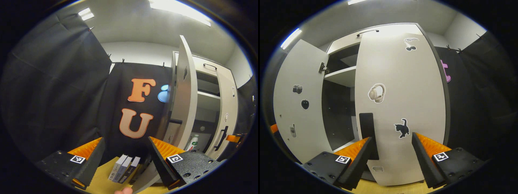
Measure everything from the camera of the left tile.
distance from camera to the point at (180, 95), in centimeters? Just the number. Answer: 23.3
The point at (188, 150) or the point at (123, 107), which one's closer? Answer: point at (188, 150)
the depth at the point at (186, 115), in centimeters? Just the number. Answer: 13.1
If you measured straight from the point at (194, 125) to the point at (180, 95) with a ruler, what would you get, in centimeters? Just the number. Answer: 49.9
